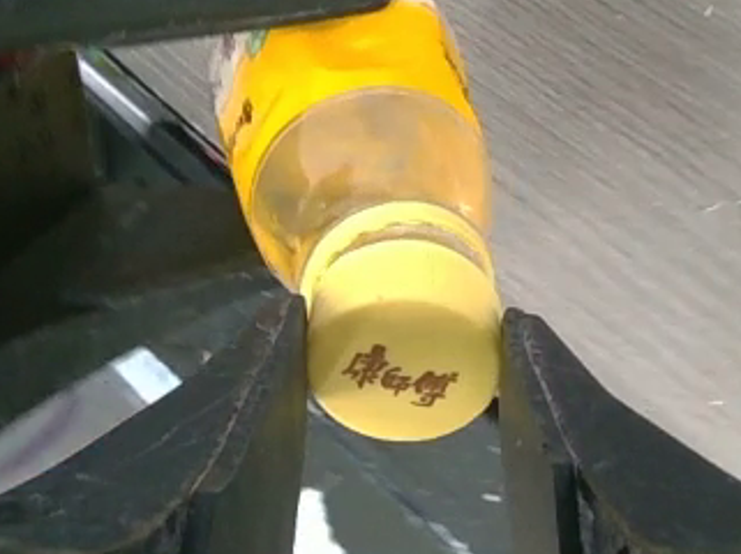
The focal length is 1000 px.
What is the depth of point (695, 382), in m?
0.375
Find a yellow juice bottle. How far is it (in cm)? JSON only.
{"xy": [354, 144], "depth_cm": 17.5}
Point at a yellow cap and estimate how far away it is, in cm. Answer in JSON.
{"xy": [400, 289], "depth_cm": 14.1}
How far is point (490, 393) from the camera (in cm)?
14.7
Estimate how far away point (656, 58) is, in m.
0.371
